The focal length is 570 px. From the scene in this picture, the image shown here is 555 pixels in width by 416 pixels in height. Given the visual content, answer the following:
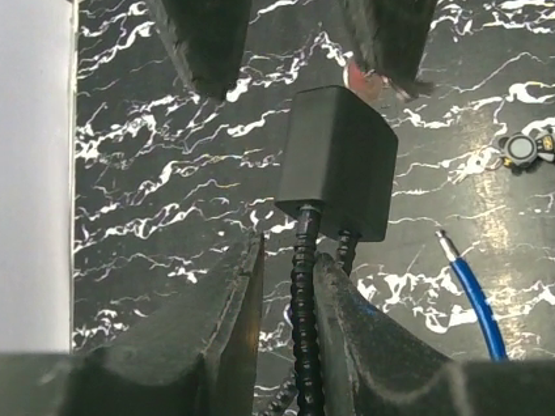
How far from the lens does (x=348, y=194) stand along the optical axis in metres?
0.14

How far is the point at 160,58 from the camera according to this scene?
2.506 ft

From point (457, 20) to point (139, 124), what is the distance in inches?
16.90

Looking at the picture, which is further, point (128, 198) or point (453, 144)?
point (128, 198)

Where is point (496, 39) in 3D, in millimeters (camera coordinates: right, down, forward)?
(208, -159, 524)

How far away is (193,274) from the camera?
0.68 metres

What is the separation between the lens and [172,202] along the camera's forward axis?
711 millimetres

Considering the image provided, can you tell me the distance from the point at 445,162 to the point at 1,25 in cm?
64.2

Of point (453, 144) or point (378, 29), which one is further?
point (453, 144)

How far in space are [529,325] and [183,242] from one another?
39.5cm

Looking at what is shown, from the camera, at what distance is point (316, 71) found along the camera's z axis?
627 millimetres

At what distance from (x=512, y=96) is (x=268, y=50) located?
0.945 feet

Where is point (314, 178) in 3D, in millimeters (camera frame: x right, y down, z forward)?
(9, -7, 132)

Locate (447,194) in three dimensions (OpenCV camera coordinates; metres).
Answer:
(0.160, -0.013, 0.528)

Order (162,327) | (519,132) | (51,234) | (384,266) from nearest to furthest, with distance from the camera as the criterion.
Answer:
(162,327) → (519,132) → (384,266) → (51,234)

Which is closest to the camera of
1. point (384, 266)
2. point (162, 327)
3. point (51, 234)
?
point (162, 327)

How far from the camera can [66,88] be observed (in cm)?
86.4

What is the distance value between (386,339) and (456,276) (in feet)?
1.48

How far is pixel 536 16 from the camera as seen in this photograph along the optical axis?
19.98 inches

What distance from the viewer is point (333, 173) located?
0.13 m

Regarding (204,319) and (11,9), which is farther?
(11,9)

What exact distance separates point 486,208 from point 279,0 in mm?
352

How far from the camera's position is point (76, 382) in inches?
1.32
